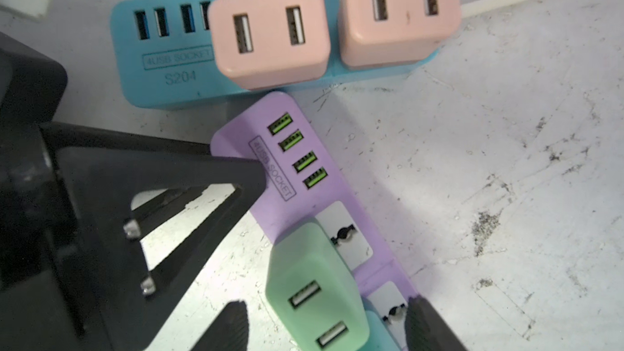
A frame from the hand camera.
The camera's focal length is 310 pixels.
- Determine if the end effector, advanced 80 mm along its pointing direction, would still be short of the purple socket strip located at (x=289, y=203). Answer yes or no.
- no
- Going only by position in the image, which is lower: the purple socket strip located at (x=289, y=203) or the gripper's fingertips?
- the gripper's fingertips
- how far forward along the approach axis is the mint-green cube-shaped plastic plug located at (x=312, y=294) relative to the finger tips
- about 1.4 cm
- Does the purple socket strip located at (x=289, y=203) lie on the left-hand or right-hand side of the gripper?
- left
